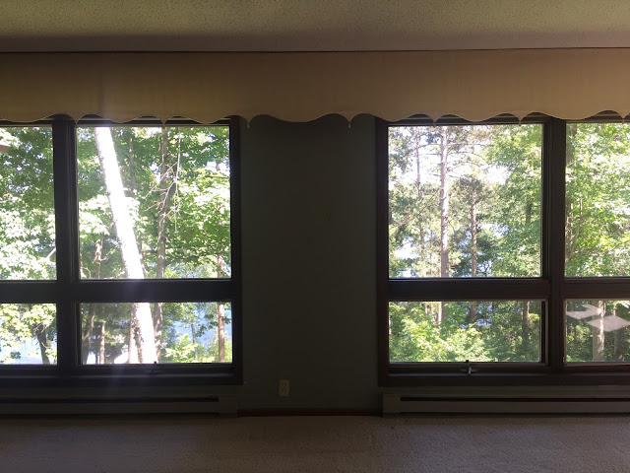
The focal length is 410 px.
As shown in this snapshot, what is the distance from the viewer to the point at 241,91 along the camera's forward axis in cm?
263

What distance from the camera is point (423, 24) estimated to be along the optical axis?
2.30 metres

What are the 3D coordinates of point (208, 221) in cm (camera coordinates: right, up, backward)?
(-75, 11, -288)

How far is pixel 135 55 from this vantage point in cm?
266

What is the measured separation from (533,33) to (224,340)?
280 cm

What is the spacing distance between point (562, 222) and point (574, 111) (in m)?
0.74

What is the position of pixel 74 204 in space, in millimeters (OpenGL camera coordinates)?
(-1705, 227, -2893)

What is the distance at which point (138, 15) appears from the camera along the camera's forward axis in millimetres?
2178

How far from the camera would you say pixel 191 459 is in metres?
2.35

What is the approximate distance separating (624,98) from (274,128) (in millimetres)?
2293

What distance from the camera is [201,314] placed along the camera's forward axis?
2.92m

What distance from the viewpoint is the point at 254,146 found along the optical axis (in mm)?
2799

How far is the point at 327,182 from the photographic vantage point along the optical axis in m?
2.82

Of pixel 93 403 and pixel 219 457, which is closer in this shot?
pixel 219 457

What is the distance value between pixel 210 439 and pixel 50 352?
1.38 meters

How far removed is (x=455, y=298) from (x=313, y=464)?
1.43m

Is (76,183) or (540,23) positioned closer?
(540,23)

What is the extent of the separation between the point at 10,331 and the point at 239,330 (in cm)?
167

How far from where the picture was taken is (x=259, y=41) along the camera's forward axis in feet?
8.29

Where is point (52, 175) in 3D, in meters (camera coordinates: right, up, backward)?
(-1.85, 0.43, -2.88)

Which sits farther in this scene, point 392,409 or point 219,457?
point 392,409
